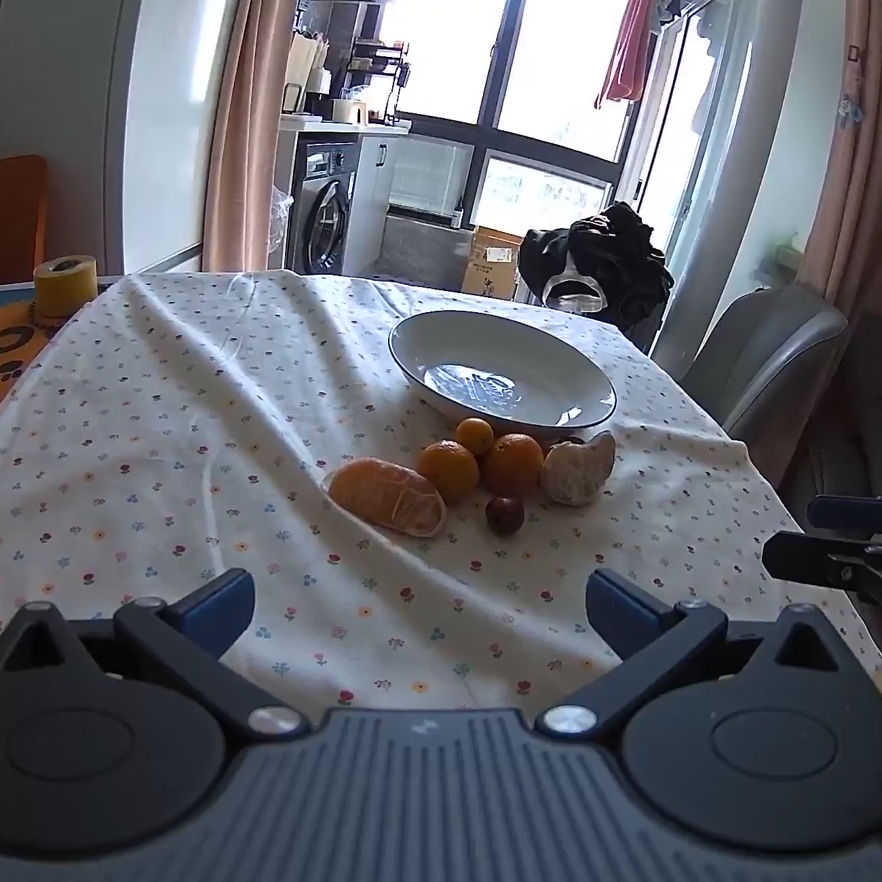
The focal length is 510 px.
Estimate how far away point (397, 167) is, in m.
2.66
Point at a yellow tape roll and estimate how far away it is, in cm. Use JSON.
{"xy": [64, 283], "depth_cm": 42.5}
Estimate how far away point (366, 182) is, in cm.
219.4
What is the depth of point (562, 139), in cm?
236.3
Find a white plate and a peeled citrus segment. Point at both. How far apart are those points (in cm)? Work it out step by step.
White plate: pixel (505, 372), depth ≈ 48.3 cm
Peeled citrus segment: pixel (385, 494), depth ≈ 30.2 cm
Difference in the image plane ≈ 14.6 cm
Depth difference = 48.3 − 30.2 = 18.1 cm
Total distance = √(difference in the image plane² + depth difference²) = √(14.6² + 18.1²) = 23.3 cm
